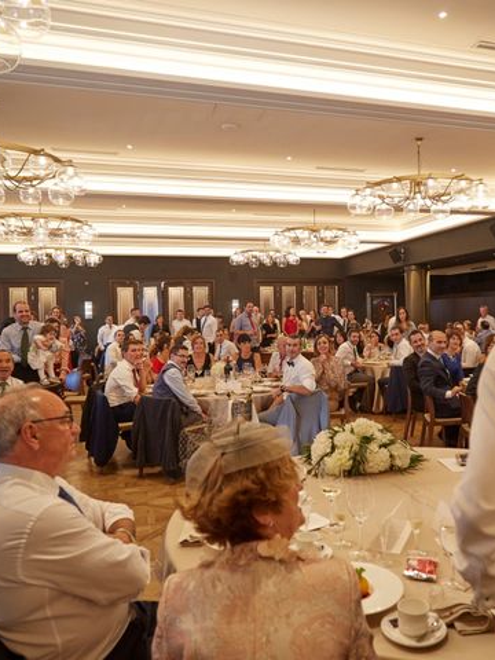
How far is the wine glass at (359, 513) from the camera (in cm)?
189.9
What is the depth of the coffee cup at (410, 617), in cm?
140.2
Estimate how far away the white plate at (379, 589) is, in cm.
163.7
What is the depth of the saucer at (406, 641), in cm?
141.1
